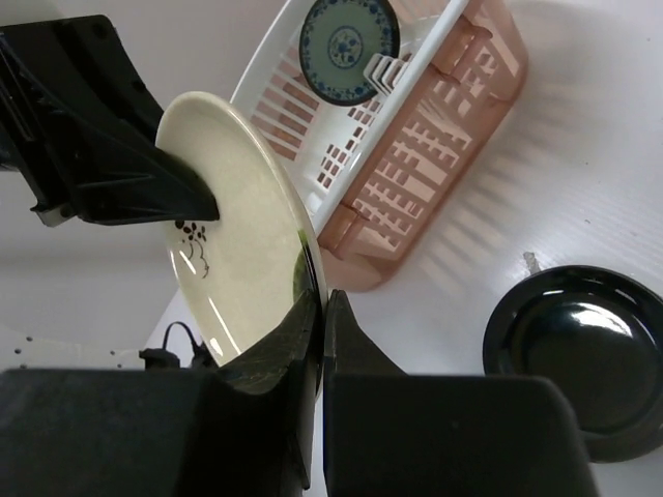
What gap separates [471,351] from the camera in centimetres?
39.8

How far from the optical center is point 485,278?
16.19 inches

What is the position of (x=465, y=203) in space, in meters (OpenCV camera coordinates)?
(0.139, -0.047, 0.453)

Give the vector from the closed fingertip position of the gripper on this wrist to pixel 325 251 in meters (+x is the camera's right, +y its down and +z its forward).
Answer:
(-0.008, -0.014, 0.220)

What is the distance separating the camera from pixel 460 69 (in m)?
0.331

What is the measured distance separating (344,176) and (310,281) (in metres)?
0.217

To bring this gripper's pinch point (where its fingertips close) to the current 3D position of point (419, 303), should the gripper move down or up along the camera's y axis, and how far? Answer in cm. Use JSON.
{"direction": "down", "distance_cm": 4.7}

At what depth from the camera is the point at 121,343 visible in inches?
35.86

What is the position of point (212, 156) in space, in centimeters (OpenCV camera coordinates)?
(-5.9, -4.1, 18.9)

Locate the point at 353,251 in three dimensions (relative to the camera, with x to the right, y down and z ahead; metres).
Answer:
(0.013, 0.006, 0.416)

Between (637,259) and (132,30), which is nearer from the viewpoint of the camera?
(637,259)

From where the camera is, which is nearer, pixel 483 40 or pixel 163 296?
pixel 483 40

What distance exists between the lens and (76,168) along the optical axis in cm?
21.5

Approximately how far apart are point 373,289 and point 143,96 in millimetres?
350

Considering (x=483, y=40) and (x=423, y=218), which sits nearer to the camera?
(x=483, y=40)

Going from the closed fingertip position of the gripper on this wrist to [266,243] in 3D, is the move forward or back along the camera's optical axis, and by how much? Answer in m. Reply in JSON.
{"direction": "forward", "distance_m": 0.032}

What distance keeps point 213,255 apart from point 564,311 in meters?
0.287

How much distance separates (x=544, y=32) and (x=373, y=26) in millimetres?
214

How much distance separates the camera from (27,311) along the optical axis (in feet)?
2.531

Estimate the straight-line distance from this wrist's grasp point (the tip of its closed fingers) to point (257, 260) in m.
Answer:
0.056

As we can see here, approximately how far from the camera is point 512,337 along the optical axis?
360 mm

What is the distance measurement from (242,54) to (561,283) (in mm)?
618

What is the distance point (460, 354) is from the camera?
40.6cm

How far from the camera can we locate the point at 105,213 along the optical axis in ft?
0.754

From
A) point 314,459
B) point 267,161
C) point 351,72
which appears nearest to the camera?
point 314,459

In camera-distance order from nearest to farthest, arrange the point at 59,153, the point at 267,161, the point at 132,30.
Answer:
1. the point at 267,161
2. the point at 59,153
3. the point at 132,30

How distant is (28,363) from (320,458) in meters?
0.549
